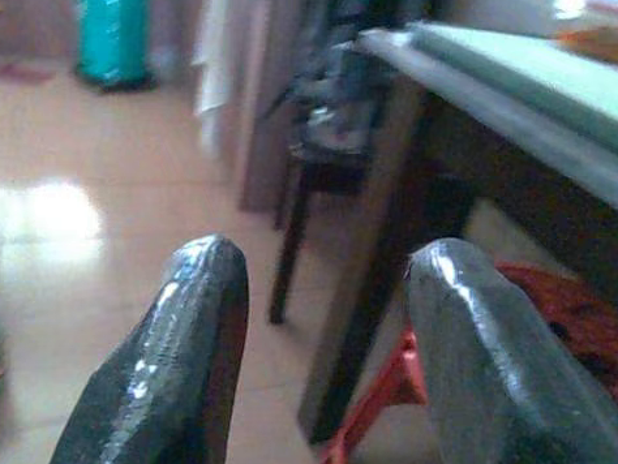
Compare pixel x=254, y=34 with pixel x=442, y=326: which one is closer to the camera? Tell me briefly.
Pixel x=442, y=326, I think.
Compare pixel x=580, y=108 with pixel x=369, y=127: which one is closer to the camera? Tell me briefly.
Pixel x=580, y=108, I think.
Compare pixel x=102, y=394 with pixel x=294, y=454: which one is closer to the camera? Tell me briefly.
Pixel x=102, y=394, I think.
Give the depth of pixel x=260, y=39 relative to the camera. In centimeters, please. Tell me briefly.
About 126.4 cm.
How far does pixel x=260, y=39 sit from pixel x=102, y=394? In centimeters, please. Tell me briefly.
Roughly 129.8 cm in a straight line.
